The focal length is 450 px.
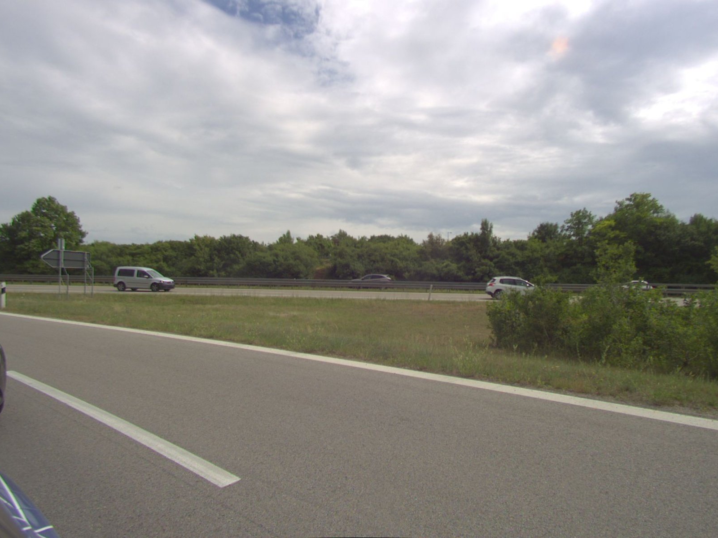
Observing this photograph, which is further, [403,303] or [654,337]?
[403,303]

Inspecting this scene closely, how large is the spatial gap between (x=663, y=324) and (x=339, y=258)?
5303cm

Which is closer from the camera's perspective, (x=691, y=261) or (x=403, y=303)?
(x=403, y=303)

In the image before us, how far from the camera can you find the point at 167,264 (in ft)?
205

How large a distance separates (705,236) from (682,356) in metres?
54.5

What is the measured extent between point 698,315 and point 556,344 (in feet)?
13.0

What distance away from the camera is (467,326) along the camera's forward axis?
20.2 m

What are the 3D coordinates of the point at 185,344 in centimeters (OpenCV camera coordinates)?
(-362, 154, 937)

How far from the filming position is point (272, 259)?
6028cm

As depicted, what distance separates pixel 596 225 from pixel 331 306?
4779cm

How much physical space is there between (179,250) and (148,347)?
60546mm

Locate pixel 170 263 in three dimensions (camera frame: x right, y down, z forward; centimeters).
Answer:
(-2636, -71, 6285)

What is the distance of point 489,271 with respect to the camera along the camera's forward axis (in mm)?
56360

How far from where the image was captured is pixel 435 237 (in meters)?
62.9

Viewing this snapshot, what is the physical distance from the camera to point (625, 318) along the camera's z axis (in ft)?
39.1

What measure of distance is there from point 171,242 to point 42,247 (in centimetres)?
1750

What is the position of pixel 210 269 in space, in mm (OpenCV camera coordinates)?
(-19964, 79, 60576)

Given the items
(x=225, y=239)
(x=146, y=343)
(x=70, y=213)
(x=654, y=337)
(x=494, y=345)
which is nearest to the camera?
(x=146, y=343)

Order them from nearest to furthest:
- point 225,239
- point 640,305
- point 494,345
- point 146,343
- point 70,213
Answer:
point 146,343
point 640,305
point 494,345
point 225,239
point 70,213

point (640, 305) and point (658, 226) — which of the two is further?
point (658, 226)

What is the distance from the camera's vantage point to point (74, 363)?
7527 mm

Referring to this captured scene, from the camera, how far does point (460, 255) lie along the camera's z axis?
59.9 meters

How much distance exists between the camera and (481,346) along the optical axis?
14.5m
